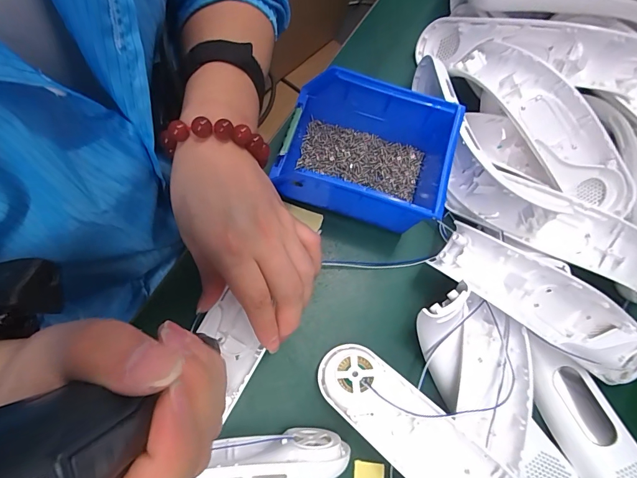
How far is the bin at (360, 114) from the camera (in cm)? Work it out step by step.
Opposite edges: (290, 126), (449, 175)
Actual span: about 15.0 cm
Span in pixels = sqrt((449 - 290)^2 + (175 - 126)^2) = 166 px
Focal length: about 370 px
Depth = focal length * actual span / span in pixels = 370 * 15.0 / 166 = 33.4 cm
